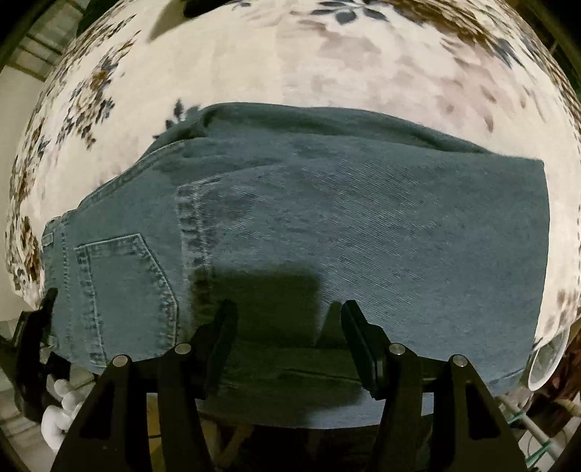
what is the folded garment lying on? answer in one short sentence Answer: it's lying on a light cloth with a dark floral pattern.
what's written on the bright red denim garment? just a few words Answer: the denim is blue-grey, with no visible writing
Say the depth of the surface at column 148, row 98. Answer: 6.7 inches
What's the camera depth reading for the surface at column 409, row 92? Answer: 5.4 inches
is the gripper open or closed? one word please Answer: open
How far back from the lens is the white floral cloth at column 254, row 60? Answer: 6.1 inches
